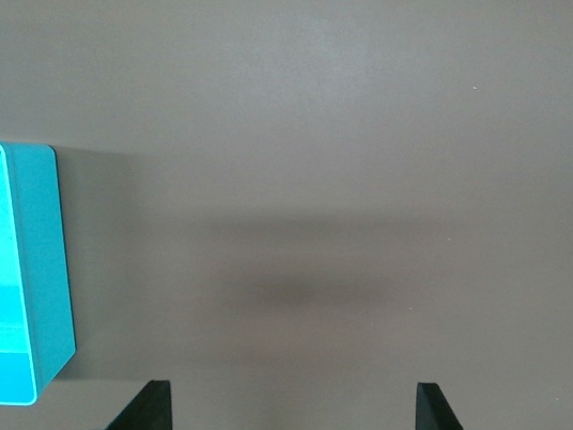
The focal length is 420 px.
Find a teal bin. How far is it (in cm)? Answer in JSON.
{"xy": [30, 313], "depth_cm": 49.2}
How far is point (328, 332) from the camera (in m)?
0.595
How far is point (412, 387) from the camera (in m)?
0.616
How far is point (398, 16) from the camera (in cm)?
48.6
